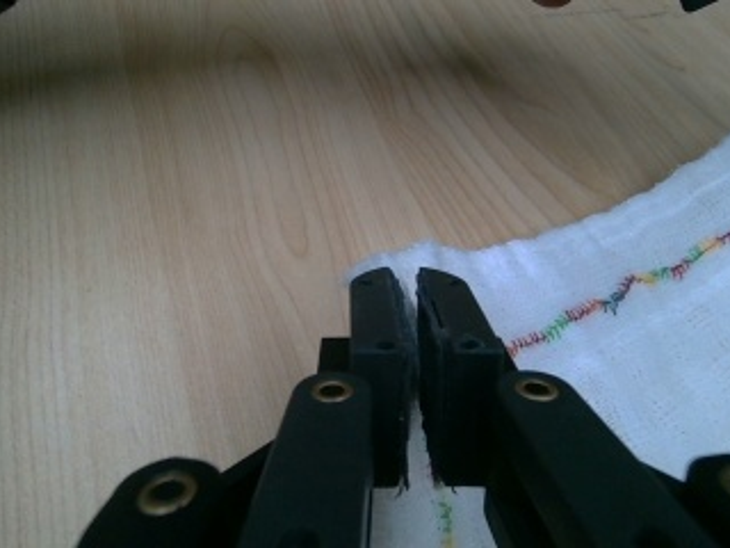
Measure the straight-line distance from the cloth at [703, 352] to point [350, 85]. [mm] Looks like 167 mm.
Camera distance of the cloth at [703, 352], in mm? Close to 164 mm.
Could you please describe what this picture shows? A black two-fingered gripper is positioned over a white cloth with colorful stitching, which lies on a light wooden surface.
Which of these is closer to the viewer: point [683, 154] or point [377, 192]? Point [377, 192], it seems.
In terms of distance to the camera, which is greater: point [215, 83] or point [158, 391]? point [215, 83]
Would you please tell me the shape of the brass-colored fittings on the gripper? They are round rings with a hole in the center.
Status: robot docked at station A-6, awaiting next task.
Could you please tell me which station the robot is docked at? Station A-6.
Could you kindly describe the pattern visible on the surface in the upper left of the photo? It has a wood grain pattern of fine streaks and curved lines.
